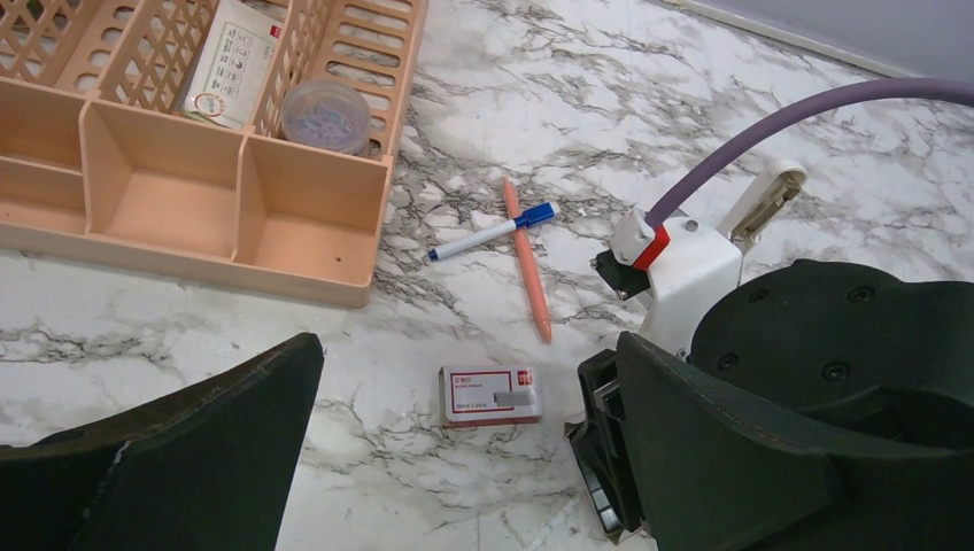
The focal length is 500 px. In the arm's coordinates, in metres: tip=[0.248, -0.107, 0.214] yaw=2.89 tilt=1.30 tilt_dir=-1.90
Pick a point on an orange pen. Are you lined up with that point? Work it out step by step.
Orange pen: pixel (525, 253)
Spot straight below the gripper: (396, 432)
Gap right in the picture ≈ 0.090 m
Gap up in the picture ≈ 0.137 m
Picture right, in the arm's axes = (cos(yaw), sin(yaw)) = (cos(2.89), sin(2.89)) = (-0.969, 0.249)
Picture up, in the arm's axes = (-sin(yaw), cos(yaw)) = (-0.249, -0.969)
Move = gap right * picture right + gap up * picture up = 0.090 * (-0.969, 0.249) + 0.137 * (-0.249, -0.969) = (-0.121, -0.110) m
Target = tip + move = (0.248, -0.107) + (-0.121, -0.110) = (0.127, -0.217) m
Length of the move = sqrt((-0.121)^2 + (-0.110)^2) = 0.164 m
Lined up (within 0.02 m)? 0.164 >= 0.02, so no
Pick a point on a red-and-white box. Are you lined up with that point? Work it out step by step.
Red-and-white box: pixel (488, 395)
Spot straight below the gripper: (396, 432)
Gap right in the picture ≈ 0.059 m
Gap up in the picture ≈ 0.023 m
Picture right, in the arm's axes = (cos(yaw), sin(yaw)) = (cos(2.89), sin(2.89)) = (-0.969, 0.249)
Picture up, in the arm's axes = (-sin(yaw), cos(yaw)) = (-0.249, -0.969)
Move = gap right * picture right + gap up * picture up = 0.059 * (-0.969, 0.249) + 0.023 * (-0.249, -0.969) = (-0.063, -0.008) m
Target = tip + move = (0.248, -0.107) + (-0.063, -0.008) = (0.185, -0.115) m
Length of the move = sqrt((-0.063)^2 + (-0.008)^2) = 0.064 m
Lined up (within 0.02 m)? 0.064 >= 0.02, so no
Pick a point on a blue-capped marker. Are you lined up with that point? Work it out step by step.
Blue-capped marker: pixel (539, 212)
Spot straight below the gripper: (396, 432)
Gap right in the picture ≈ 0.097 m
Gap up in the picture ≈ 0.166 m
Picture right, in the arm's axes = (cos(yaw), sin(yaw)) = (cos(2.89), sin(2.89)) = (-0.969, 0.249)
Picture up, in the arm's axes = (-sin(yaw), cos(yaw)) = (-0.249, -0.969)
Move = gap right * picture right + gap up * picture up = 0.097 * (-0.969, 0.249) + 0.166 * (-0.249, -0.969) = (-0.135, -0.137) m
Target = tip + move = (0.248, -0.107) + (-0.135, -0.137) = (0.113, -0.244) m
Length of the move = sqrt((-0.135)^2 + (-0.137)^2) = 0.192 m
Lined up (within 0.02 m)? 0.192 >= 0.02, so no
